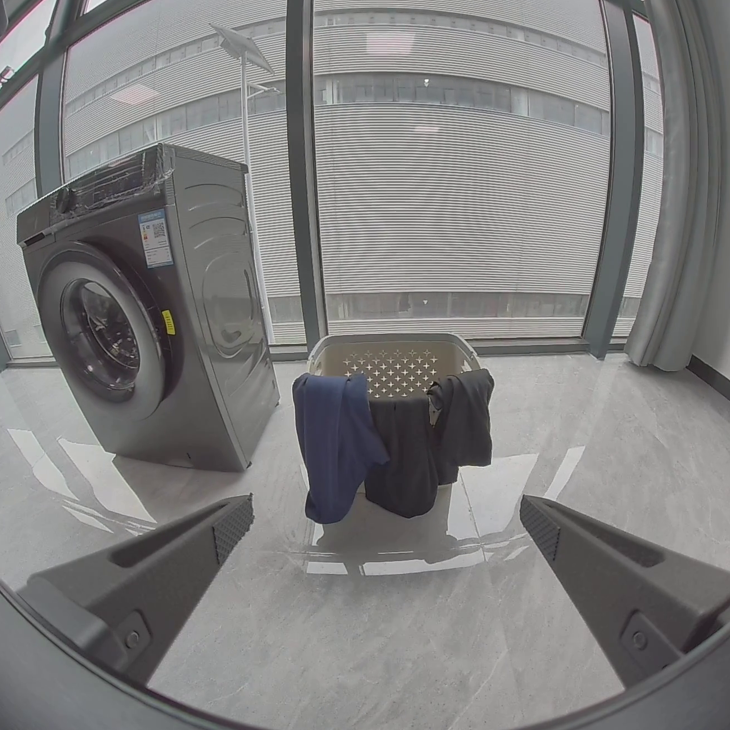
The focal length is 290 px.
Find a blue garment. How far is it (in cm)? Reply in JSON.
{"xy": [339, 441], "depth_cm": 53.5}
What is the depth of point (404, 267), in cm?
129.5
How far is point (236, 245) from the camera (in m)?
0.725
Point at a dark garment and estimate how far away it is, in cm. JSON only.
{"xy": [402, 485], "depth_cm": 59.8}
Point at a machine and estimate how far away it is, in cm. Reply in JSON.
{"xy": [139, 257], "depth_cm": 46.9}
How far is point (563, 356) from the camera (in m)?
1.381
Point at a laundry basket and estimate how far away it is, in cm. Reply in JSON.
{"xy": [402, 364], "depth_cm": 80.9}
